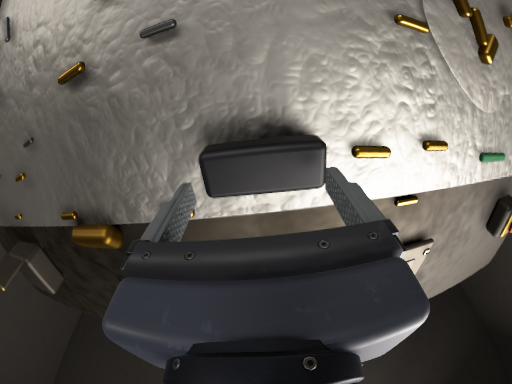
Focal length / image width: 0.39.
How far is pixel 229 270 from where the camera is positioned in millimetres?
64

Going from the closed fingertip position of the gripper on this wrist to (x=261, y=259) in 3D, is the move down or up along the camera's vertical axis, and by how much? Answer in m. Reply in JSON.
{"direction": "down", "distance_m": 0.029}

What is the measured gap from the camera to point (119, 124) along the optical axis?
18.6 centimetres

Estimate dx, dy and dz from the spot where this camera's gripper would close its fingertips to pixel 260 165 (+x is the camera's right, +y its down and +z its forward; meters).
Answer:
(0.002, -0.018, 0.013)

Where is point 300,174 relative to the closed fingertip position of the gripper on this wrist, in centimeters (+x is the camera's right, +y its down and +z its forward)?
(3.9, -1.0, 1.8)

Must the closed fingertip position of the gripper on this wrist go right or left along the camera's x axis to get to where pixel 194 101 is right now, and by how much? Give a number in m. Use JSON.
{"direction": "left", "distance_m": 0.063}

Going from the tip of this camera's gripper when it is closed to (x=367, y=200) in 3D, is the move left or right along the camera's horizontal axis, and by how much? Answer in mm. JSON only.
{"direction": "right", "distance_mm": 65}

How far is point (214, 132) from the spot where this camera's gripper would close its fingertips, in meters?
0.078

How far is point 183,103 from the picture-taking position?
0.589 ft

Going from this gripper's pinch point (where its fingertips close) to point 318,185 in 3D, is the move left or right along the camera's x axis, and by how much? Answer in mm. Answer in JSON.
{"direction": "right", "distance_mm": 58}

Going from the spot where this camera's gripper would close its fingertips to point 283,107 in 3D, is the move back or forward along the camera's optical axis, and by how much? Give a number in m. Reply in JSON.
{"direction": "forward", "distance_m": 0.020}

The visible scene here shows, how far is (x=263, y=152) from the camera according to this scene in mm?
172

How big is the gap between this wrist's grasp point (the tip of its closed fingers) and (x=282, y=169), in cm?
3.0

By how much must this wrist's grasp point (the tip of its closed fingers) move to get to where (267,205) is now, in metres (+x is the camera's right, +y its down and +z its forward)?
(0.011, 0.022, 0.077)

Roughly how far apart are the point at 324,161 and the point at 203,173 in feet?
0.367

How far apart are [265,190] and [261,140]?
47mm

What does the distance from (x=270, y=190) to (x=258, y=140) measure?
0.160 feet

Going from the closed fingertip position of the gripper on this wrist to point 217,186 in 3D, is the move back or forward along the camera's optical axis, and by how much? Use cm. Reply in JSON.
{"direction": "forward", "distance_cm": 2.4}

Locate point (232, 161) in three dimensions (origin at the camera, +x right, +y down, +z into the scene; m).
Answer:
(-0.021, -0.027, 0.175)

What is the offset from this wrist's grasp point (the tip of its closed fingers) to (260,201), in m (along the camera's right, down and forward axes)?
(0.003, 0.017, 0.074)
